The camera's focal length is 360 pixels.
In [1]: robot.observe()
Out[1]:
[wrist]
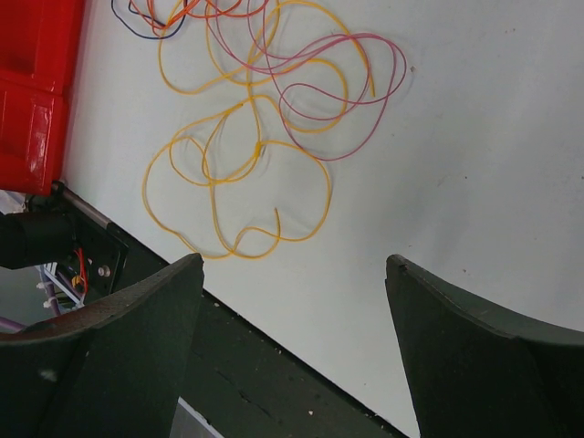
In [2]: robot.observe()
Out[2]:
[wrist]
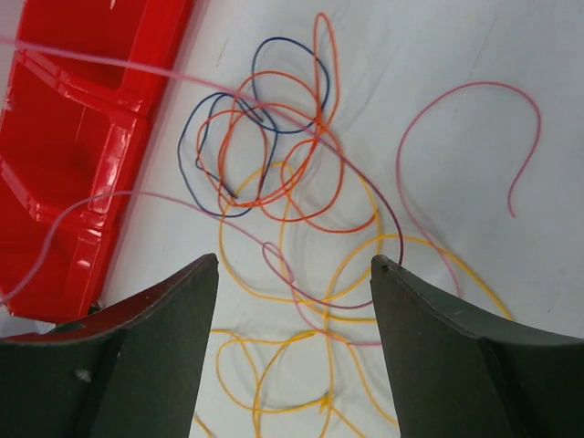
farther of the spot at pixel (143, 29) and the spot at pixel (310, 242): the spot at pixel (143, 29)
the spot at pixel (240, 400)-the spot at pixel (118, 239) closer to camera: the spot at pixel (240, 400)
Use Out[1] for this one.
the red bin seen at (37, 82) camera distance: 38 centimeters
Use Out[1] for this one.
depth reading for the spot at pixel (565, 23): 21 centimeters
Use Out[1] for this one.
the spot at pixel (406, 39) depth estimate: 25 centimeters
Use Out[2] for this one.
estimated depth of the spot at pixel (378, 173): 22 centimeters
